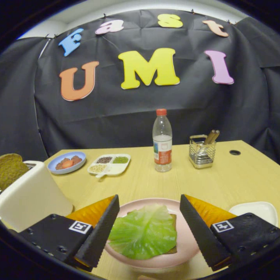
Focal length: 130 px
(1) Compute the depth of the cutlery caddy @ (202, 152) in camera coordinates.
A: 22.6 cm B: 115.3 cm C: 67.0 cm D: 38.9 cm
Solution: D: 38.9 cm
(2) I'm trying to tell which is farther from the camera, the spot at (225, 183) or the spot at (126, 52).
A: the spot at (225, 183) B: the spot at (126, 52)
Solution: B: the spot at (126, 52)
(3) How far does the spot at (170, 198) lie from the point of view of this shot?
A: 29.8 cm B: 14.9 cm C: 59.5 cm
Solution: A: 29.8 cm
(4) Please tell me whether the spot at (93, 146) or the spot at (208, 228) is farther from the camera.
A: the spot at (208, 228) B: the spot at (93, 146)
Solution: B: the spot at (93, 146)
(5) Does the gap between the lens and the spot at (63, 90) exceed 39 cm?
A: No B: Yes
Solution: B: Yes
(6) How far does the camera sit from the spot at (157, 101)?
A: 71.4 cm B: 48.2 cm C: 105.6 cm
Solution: A: 71.4 cm
